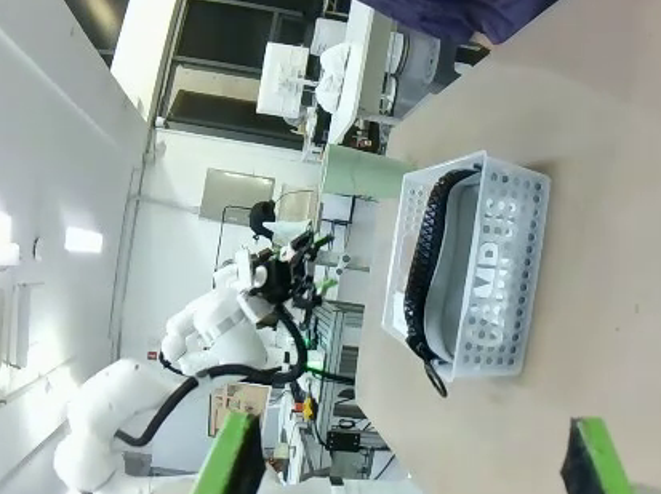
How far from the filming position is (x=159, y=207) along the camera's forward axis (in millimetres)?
4839

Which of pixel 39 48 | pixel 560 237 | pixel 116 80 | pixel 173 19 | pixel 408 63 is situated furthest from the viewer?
pixel 173 19

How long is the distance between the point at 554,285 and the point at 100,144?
3808 millimetres

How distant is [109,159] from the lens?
158.62 inches

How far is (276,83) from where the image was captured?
12.607 ft

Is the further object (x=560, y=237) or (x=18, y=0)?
(x=18, y=0)

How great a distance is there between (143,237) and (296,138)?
156.9cm

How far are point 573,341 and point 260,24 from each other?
4668mm

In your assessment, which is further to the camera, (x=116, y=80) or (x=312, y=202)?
(x=116, y=80)

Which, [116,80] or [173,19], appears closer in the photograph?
[116,80]

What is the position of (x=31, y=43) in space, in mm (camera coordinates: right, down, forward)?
(-1515, -1006, 2527)

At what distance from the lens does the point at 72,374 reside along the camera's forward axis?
3.734 metres

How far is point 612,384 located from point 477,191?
239 millimetres

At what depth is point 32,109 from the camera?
8.894 ft

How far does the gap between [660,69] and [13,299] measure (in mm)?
3091

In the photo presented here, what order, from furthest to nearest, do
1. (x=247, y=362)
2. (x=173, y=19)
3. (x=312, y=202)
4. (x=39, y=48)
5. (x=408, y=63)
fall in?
(x=173, y=19) → (x=408, y=63) → (x=39, y=48) → (x=312, y=202) → (x=247, y=362)

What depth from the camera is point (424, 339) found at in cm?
54.6

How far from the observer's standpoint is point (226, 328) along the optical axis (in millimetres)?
1134

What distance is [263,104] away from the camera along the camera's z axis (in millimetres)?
3961

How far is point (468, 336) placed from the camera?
523 millimetres

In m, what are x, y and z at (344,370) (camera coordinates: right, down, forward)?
(0.058, 0.528, 2.452)

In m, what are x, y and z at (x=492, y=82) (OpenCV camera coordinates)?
(0.203, -0.210, 0.696)

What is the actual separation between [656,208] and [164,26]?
15.392 feet
